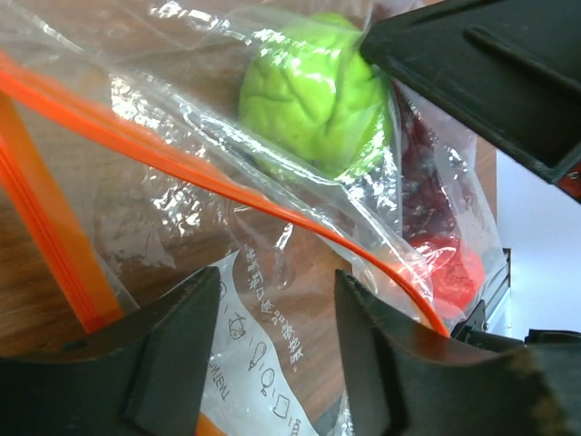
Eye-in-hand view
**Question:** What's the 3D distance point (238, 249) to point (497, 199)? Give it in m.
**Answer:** 0.598

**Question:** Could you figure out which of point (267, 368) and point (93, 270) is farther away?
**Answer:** point (267, 368)

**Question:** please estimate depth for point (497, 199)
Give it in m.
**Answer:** 0.624

